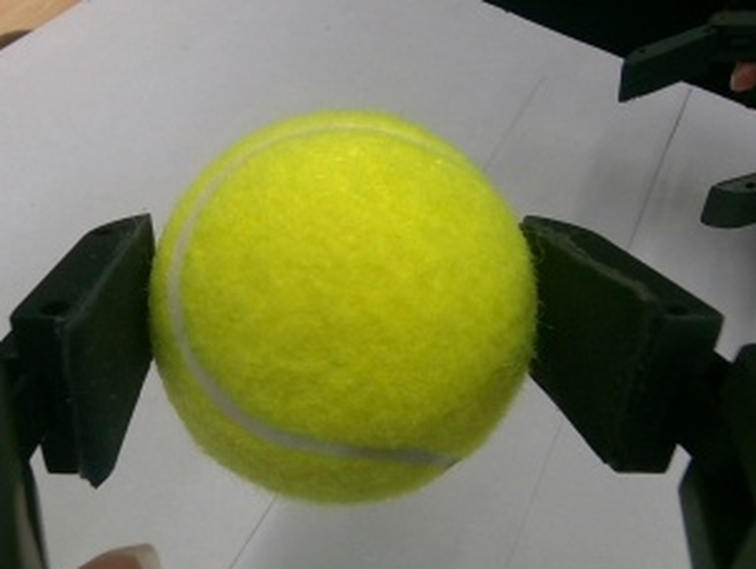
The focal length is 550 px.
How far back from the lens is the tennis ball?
8.2 cm
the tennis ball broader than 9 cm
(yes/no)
no
